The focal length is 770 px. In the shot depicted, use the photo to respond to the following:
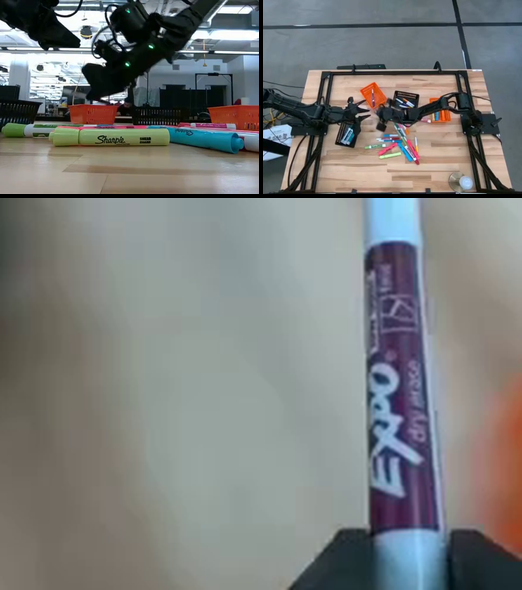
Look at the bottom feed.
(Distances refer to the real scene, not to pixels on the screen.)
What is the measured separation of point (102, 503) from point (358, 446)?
0.218 ft

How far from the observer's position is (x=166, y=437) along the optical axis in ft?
0.652

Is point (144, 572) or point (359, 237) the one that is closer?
point (144, 572)

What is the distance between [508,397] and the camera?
0.220 m

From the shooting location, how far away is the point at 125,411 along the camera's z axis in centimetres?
20.3

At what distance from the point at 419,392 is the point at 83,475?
10.4 centimetres

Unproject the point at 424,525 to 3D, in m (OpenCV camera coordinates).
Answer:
(0.021, 0.017, 0.097)

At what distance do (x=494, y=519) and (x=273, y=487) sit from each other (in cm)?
5.7

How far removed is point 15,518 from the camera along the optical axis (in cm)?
18.0

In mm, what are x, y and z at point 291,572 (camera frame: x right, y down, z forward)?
(7, 41, 177)

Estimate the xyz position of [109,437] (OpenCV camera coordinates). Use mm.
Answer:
(-37, 11, 197)

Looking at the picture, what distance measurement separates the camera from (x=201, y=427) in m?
0.202

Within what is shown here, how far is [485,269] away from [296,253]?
0.213 feet

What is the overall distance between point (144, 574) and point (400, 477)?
89mm

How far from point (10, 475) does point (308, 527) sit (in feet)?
0.234

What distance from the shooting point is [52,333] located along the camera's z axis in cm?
21.8

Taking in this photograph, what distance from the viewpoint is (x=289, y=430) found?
8.03 inches

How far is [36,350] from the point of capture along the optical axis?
0.214 m

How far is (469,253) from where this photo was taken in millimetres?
263
